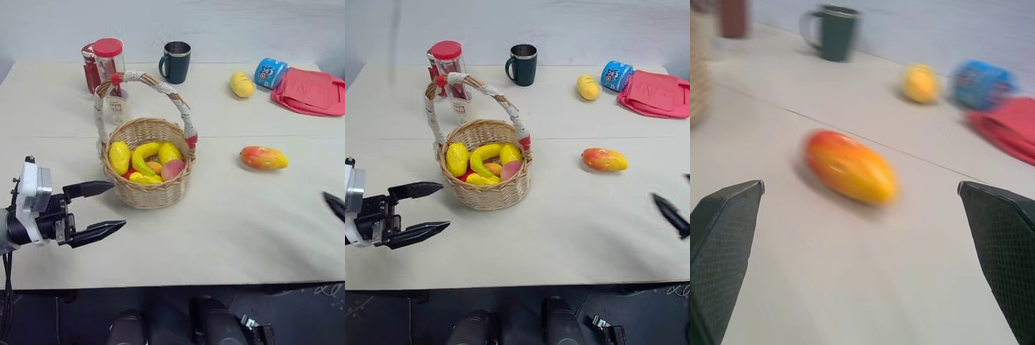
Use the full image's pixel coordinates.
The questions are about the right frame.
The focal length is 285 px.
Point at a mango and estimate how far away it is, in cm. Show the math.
Pixel: (848, 166)
Opposite edges: (838, 192), (864, 145)
Span in the image = sqrt((864 - 838)^2 + (192 - 145)^2) = 54 px
Actual span: about 5.0 cm
Distance = focal length * actual span / span in the image = 285 * 5.0 / 54 = 26.4 cm
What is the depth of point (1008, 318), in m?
0.072
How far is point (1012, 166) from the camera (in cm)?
38.2
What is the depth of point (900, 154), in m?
0.360
